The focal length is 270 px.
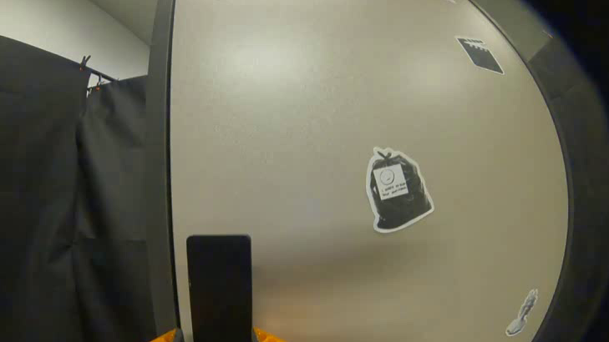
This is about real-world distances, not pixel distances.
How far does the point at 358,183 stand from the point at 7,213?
650 mm

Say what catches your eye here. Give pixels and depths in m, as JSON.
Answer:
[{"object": "closed beige cabinet door", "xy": [347, 113], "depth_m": 0.163}, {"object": "handle", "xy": [219, 321], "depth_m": 0.108}]

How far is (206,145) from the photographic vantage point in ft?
0.49

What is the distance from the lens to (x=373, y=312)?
0.463 feet

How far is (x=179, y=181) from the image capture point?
144mm

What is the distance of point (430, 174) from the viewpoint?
0.524 feet

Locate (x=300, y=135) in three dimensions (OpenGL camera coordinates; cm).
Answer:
(-0.2, 2.4, -15.7)

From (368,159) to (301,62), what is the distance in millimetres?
83

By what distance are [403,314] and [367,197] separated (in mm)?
89

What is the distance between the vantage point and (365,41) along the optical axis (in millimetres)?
178

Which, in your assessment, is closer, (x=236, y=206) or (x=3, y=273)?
(x=236, y=206)

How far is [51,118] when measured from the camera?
0.40 meters

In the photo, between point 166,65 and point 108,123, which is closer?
point 166,65

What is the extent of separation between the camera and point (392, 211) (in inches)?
6.03

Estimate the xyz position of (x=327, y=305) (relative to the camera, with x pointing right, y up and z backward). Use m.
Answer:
(0.019, -0.087, -0.139)

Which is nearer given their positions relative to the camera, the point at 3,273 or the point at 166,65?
the point at 166,65

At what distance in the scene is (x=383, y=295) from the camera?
0.14m

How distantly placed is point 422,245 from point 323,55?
5.94 inches
